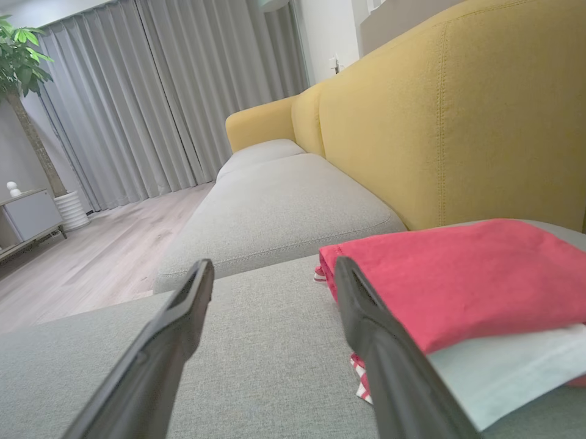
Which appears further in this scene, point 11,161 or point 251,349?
point 11,161

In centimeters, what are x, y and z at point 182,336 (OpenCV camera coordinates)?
(-3.0, 3.2, 7.6)

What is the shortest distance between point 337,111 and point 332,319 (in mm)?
1012

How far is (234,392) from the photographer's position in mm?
226

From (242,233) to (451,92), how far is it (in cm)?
45.7

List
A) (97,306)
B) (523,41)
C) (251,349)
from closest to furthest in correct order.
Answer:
1. (251,349)
2. (523,41)
3. (97,306)

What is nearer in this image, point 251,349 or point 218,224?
point 251,349

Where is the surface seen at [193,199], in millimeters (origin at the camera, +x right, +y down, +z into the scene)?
(-975, -201, 2908)

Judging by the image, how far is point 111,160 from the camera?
3.47m

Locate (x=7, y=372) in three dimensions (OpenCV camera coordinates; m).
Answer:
(-0.343, 0.183, 0.311)

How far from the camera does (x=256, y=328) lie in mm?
296

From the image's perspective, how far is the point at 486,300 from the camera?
0.20 metres

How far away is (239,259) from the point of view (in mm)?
597

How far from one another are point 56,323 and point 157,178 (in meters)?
3.48

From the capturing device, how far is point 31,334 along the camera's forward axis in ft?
1.32

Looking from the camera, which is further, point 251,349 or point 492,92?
point 492,92

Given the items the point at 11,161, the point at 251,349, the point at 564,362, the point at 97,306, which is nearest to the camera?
the point at 564,362

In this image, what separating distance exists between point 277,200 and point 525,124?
1.677ft

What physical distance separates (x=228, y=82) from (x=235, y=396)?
11.921 feet

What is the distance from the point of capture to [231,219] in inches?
29.00

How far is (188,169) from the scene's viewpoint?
11.819 ft

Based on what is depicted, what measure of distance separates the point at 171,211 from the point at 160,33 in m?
2.00

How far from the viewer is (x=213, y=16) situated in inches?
125.96
